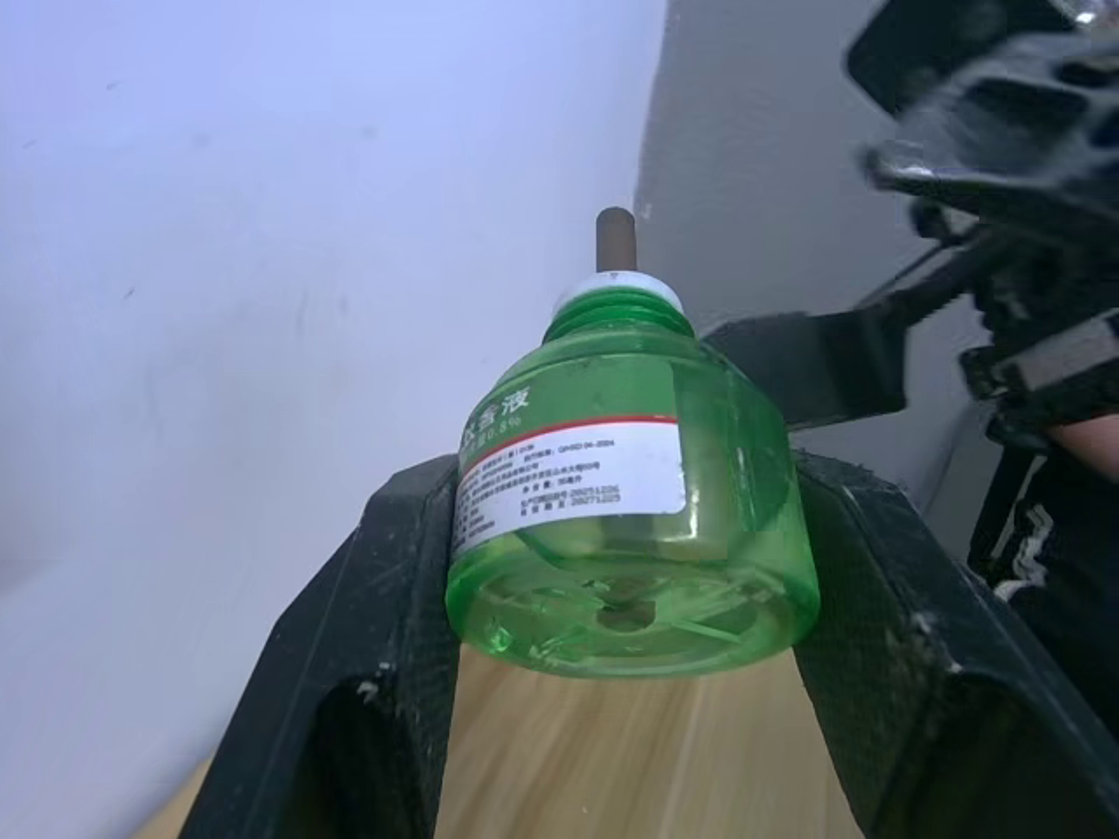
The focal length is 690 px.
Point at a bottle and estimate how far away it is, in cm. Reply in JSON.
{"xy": [632, 540], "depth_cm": 6.4}
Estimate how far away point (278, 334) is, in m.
0.273
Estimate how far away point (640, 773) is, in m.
0.314
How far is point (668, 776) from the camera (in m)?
0.314
